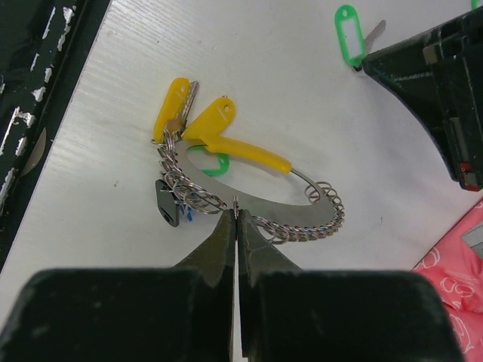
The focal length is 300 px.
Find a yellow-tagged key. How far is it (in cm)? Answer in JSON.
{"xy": [178, 90], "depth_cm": 19.8}
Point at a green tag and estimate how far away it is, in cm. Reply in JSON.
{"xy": [348, 26], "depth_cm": 24.3}
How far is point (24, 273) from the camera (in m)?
0.194
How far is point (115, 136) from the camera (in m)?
0.196
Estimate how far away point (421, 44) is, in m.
0.180
